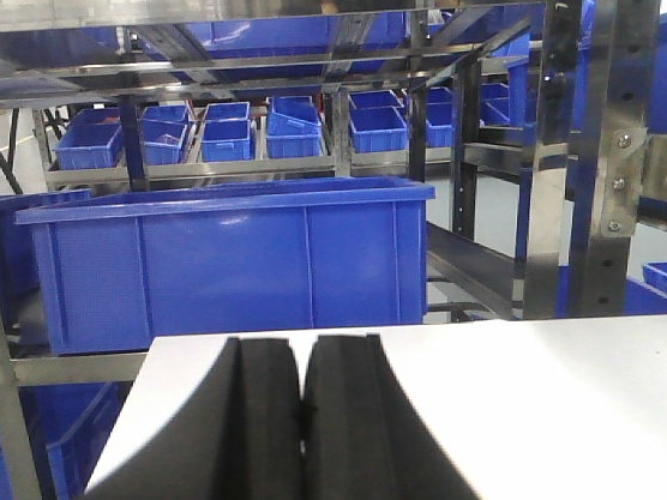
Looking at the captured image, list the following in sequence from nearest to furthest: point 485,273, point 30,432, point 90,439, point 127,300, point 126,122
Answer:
1. point 127,300
2. point 30,432
3. point 485,273
4. point 90,439
5. point 126,122

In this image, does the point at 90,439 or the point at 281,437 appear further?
the point at 90,439

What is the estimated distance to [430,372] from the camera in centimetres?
53.1

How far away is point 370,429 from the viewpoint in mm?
85

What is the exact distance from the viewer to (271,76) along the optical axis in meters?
1.07

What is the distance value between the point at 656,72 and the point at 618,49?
19.7 centimetres

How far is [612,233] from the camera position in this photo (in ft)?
2.33

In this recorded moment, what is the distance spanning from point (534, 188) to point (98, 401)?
83.0cm

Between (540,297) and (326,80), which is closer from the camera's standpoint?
(540,297)

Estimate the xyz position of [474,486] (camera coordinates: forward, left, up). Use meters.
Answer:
(0.409, -0.093, -0.157)

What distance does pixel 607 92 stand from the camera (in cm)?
65.5

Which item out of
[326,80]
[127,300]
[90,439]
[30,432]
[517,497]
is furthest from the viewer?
[326,80]

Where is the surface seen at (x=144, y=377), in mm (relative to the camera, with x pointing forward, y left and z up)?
(533, 170, -115)

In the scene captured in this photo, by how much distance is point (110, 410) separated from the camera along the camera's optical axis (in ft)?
3.69

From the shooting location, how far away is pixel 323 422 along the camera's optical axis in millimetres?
87

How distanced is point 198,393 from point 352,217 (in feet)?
1.86

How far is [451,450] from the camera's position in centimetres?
44.1

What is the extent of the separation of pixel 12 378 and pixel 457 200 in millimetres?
970

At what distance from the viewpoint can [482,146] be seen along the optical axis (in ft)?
3.75

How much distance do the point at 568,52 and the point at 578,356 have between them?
0.30 metres

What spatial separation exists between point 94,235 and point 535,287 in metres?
0.50

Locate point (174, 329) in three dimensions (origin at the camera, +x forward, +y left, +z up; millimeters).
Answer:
(675, 182, -91)
